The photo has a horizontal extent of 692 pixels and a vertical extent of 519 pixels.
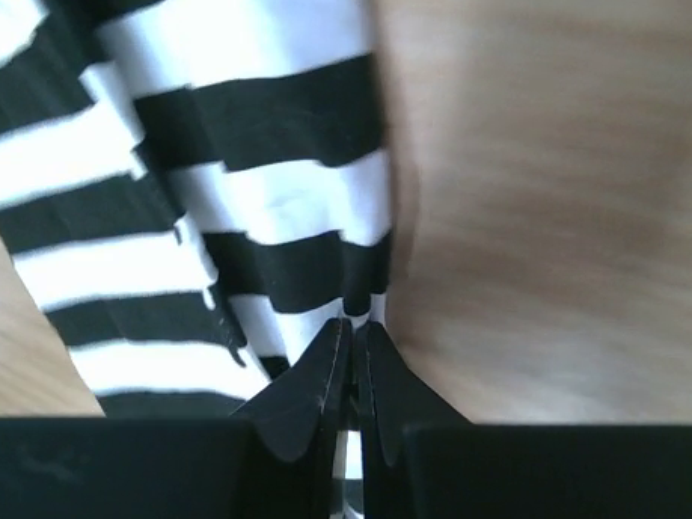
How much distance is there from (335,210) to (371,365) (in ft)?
0.130

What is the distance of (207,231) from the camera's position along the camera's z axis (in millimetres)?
161

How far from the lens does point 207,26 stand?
0.404ft

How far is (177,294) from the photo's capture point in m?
0.174

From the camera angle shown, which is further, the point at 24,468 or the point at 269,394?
the point at 269,394

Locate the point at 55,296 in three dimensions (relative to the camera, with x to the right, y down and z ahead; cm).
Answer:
(-9.9, 1.3, 20.3)

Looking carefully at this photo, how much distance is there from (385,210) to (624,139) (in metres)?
0.051

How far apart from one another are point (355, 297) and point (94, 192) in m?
0.084

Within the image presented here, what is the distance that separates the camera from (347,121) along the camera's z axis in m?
0.121

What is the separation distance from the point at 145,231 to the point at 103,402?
8.7 centimetres

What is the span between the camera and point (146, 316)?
0.607 feet

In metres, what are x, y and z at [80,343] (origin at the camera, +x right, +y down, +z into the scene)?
(-0.094, 0.030, 0.210)

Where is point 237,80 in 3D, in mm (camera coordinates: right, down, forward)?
(-23, -38, 125)

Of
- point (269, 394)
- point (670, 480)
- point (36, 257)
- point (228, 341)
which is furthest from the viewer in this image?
point (36, 257)

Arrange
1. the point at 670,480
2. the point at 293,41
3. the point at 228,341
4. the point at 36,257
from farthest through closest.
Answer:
the point at 36,257 → the point at 228,341 → the point at 293,41 → the point at 670,480

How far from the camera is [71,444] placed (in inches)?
1.35

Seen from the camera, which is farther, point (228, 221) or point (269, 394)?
point (228, 221)

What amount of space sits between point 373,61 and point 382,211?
32mm

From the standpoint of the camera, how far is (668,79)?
9.2 centimetres

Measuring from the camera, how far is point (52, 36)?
14.7cm

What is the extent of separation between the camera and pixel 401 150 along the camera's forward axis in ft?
0.406

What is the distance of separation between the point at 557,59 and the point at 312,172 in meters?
0.055

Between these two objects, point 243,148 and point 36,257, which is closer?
point 243,148
